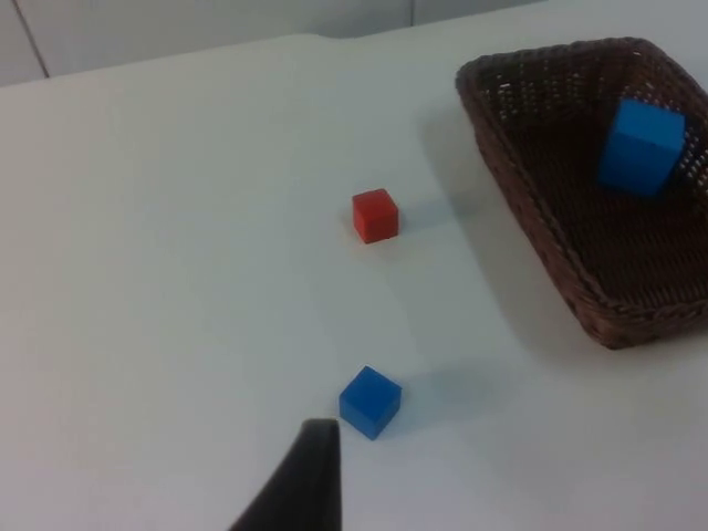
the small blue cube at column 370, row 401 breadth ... 3.5 centimeters.
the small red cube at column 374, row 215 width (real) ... 4.0 centimeters.
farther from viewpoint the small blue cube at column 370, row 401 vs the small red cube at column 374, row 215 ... The small red cube.
